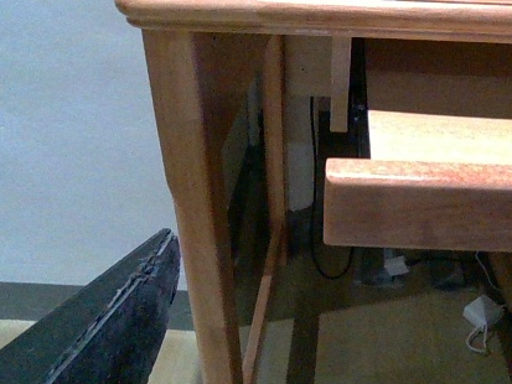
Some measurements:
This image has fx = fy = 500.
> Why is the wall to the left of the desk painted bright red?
It isn't red; it's pale bluish-grey.
> How far are the fingers' ends from the desk leg at pixel (201, 216)?
~13.4 inches
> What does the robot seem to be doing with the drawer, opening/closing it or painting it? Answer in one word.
Opening/closing
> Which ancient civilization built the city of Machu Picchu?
Machu Picchu was built by the Inca civilization.
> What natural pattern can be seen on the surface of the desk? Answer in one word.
Woodgrain
